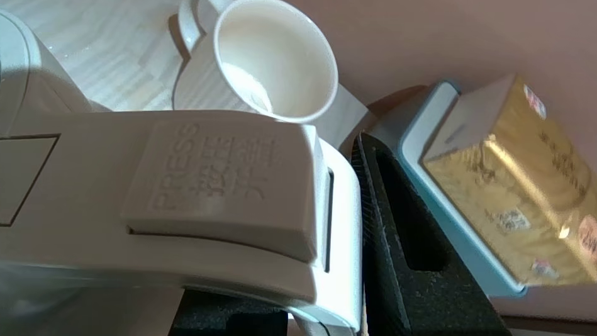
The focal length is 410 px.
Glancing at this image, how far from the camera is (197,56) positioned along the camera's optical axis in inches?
10.44

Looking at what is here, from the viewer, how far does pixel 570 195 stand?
29.4cm

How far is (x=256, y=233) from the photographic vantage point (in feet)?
0.197

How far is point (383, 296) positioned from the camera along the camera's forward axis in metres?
0.075

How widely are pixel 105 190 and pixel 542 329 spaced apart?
0.829m

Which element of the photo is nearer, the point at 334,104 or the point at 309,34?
the point at 309,34

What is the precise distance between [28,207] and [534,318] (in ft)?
2.775

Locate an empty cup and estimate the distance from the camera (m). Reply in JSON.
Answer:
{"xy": [270, 64], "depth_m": 0.309}

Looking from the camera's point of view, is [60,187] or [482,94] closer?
[60,187]

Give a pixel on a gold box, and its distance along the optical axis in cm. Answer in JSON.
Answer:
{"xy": [516, 183], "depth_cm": 27.9}

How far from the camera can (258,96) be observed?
0.331 m

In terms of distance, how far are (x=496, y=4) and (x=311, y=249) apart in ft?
1.049

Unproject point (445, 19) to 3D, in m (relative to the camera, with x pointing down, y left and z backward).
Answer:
(-0.122, -0.121, -0.335)

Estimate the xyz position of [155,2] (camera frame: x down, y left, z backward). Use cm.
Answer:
(-13.7, 11.8, -32.7)

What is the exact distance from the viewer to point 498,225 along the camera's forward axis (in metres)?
0.306

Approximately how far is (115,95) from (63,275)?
25.4 centimetres

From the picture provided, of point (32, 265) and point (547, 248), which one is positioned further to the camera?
point (547, 248)

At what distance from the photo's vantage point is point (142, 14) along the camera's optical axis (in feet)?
1.044

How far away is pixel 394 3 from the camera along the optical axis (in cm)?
33.9
